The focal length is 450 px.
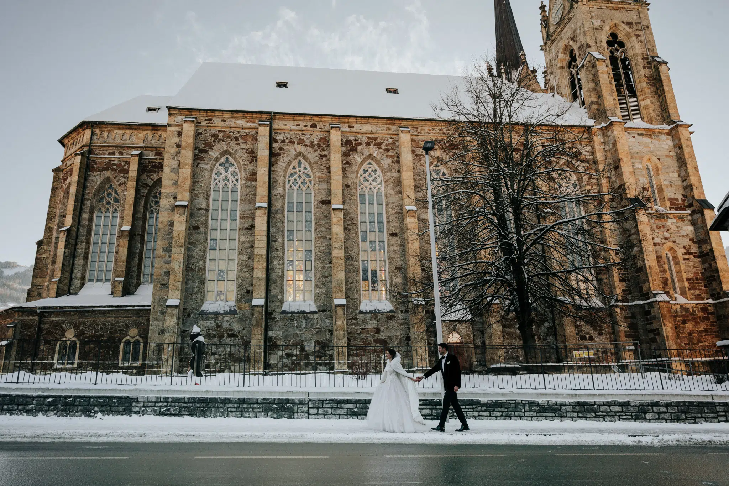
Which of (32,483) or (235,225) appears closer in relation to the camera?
(32,483)

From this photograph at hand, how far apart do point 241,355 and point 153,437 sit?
34.4 ft

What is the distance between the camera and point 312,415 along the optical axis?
11.1 metres

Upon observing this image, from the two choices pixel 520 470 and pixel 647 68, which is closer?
pixel 520 470

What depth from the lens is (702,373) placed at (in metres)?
15.2

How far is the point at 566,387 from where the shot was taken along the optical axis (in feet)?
41.5

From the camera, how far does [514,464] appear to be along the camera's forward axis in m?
6.24

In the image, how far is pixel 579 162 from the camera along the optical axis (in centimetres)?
2448

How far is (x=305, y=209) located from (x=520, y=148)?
10.6m

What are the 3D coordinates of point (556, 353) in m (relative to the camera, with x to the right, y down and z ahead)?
(6.90, 3.98, 16.22)

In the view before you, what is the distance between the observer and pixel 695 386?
12.8 m

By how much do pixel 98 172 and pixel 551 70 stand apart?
29.1 meters

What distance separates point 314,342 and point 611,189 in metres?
15.5

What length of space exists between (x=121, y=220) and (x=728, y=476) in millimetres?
25639

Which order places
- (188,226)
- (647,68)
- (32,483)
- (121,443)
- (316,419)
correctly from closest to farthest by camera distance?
(32,483) < (121,443) < (316,419) < (188,226) < (647,68)

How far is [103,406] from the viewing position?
35.3ft

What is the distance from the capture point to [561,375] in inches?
531

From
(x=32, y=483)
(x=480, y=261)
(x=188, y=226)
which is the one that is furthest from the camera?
(x=188, y=226)

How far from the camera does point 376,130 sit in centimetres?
2373

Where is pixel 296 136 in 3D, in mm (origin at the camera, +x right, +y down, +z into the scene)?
(-3497, -5442, 23156)

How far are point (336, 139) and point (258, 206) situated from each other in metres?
5.33

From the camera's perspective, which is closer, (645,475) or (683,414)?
(645,475)

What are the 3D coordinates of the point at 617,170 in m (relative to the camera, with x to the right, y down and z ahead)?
(13.21, -3.77, 23.58)
